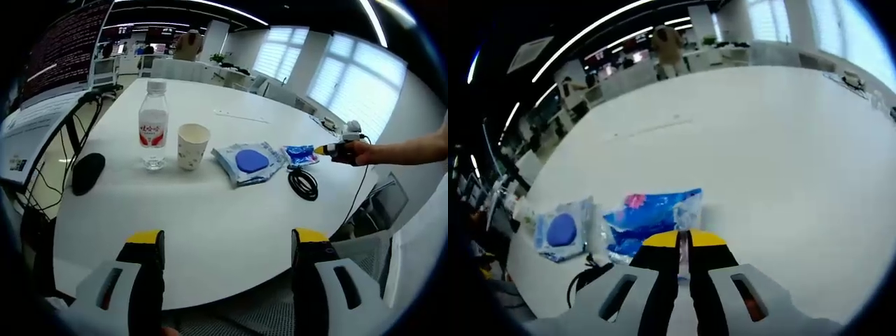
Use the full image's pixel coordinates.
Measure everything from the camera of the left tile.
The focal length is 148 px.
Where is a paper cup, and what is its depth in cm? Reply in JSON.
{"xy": [192, 145], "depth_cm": 25.3}
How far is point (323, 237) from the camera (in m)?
0.09
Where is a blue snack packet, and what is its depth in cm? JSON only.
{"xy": [301, 154], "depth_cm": 46.0}
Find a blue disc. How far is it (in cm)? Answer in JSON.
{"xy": [248, 162], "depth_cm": 37.2}
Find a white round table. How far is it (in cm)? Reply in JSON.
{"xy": [210, 224], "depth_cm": 23.2}
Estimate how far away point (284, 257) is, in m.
0.22
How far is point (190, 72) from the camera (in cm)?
97.6
